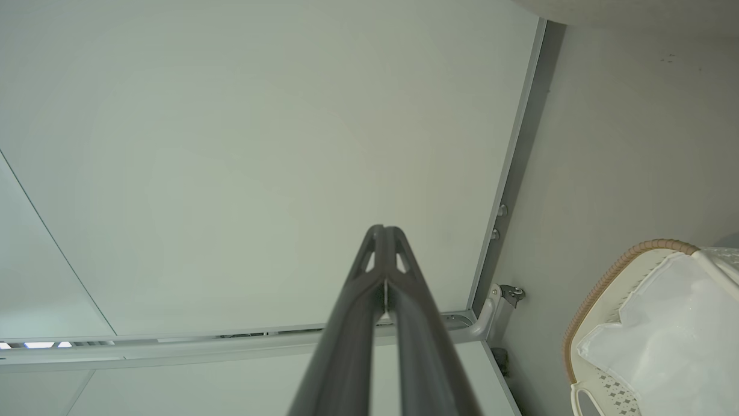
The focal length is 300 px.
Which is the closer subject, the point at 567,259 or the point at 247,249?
the point at 567,259

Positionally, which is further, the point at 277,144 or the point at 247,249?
the point at 247,249

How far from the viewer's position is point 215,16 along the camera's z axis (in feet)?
1.800

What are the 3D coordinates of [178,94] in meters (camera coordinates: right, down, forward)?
(-0.389, -0.232, 0.601)

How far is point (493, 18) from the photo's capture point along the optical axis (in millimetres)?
583

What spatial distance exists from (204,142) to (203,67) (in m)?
0.155

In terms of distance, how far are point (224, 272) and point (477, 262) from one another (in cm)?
75.2

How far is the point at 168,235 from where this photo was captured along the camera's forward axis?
0.759m

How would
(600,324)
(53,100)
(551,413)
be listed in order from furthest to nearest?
(551,413)
(53,100)
(600,324)

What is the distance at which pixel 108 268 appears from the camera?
2.590 ft

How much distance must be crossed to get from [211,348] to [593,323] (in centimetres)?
94.8

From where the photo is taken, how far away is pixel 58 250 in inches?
27.99

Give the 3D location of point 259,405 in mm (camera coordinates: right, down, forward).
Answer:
(-278, 498, 735)

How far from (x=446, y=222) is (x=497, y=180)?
177mm

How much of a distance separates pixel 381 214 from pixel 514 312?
497 millimetres

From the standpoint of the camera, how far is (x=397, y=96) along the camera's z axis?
64.9cm

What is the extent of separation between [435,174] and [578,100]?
336 mm

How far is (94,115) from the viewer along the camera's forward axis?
1.960ft

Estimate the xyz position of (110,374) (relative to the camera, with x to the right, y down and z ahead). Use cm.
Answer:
(-70.4, 45.4, 77.9)

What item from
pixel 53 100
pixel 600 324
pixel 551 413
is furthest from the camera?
pixel 551 413

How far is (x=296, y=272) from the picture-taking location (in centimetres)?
86.6

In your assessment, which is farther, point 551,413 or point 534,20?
point 551,413

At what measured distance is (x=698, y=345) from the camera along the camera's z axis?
13.01 inches
